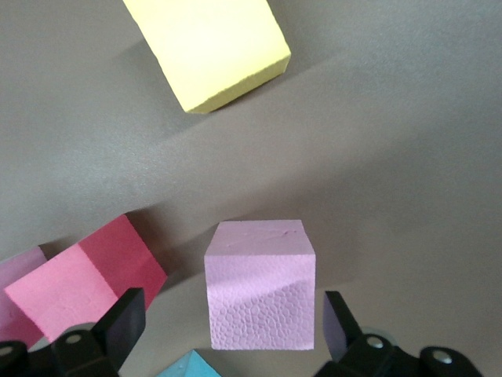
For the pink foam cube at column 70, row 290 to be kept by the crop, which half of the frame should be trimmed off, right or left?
right
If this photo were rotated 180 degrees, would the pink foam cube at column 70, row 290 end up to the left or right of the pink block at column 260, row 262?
right
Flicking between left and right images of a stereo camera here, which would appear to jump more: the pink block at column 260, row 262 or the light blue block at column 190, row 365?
the pink block
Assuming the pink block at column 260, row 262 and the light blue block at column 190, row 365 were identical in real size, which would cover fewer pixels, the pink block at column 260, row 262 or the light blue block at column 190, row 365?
the light blue block
